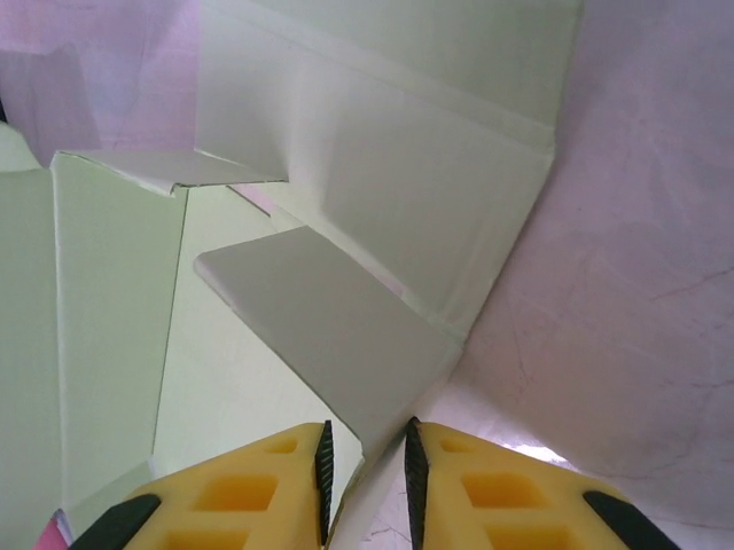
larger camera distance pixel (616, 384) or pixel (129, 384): Pixel (129, 384).
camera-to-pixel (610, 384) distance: 8.0 centimeters.
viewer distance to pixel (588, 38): 6.8 centimeters.
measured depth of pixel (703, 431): 7.3 centimeters.
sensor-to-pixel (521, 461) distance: 7.1 centimeters.
